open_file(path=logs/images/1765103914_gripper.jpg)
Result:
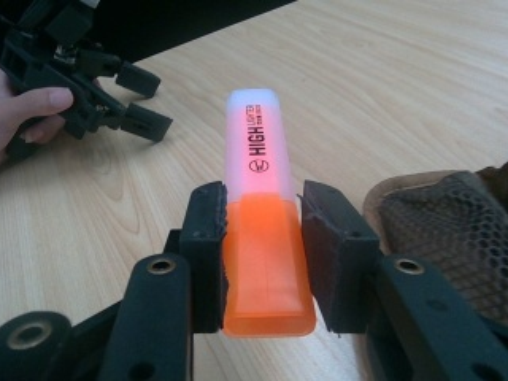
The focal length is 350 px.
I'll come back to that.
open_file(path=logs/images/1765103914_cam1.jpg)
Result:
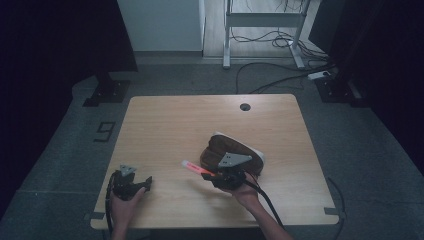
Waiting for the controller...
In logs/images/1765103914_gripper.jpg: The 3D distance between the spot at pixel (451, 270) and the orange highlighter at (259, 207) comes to 92 mm.
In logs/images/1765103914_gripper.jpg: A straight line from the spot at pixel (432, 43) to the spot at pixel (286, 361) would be 353 mm long.
